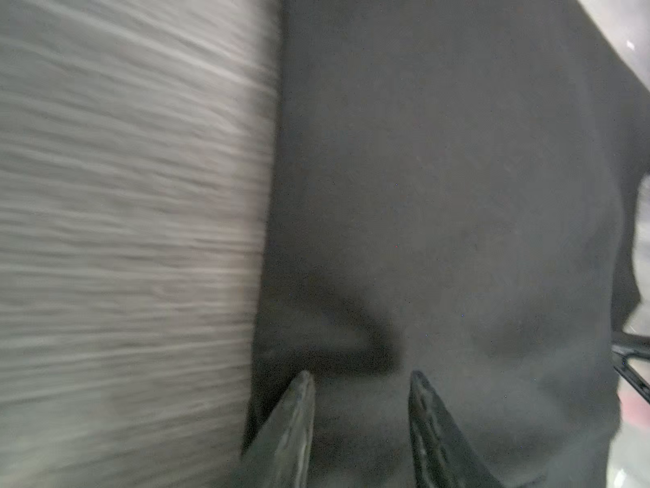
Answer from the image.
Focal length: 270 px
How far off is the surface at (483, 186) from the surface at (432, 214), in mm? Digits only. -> 31
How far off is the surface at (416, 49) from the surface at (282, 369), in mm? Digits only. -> 118
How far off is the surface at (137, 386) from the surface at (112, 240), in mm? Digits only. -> 37
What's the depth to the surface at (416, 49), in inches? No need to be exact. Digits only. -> 4
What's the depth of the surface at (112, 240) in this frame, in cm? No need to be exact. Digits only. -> 8
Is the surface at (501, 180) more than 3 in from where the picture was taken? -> Yes
